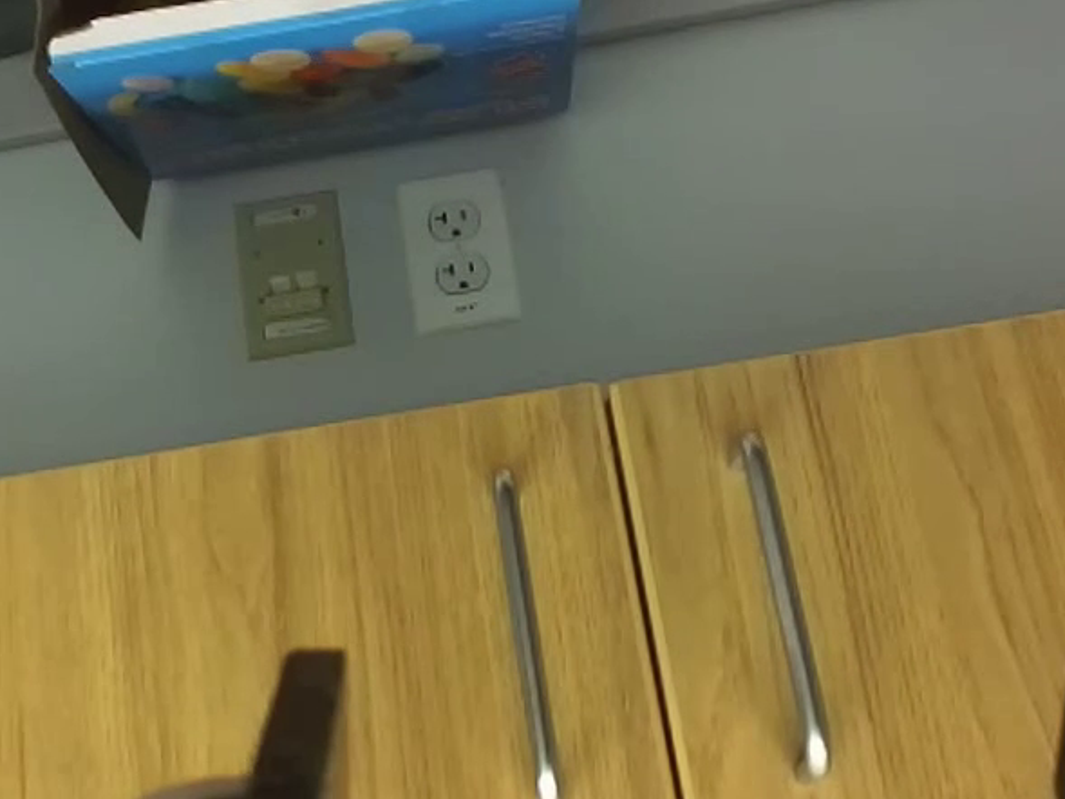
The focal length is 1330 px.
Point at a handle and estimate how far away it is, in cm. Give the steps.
Location: (751, 443)
Edges: (756, 436), (815, 778)
Size in pixels = √((815 − 756)² + (778 − 436)²) = 347 px
Physical size ≈ 11.0 cm
Distance from the camera = focal length × physical size / size in pixels = 1330 × 11.0 / 347 = 42.2 cm
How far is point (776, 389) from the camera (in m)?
0.443
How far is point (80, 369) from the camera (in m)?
0.865
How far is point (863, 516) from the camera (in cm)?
42.7
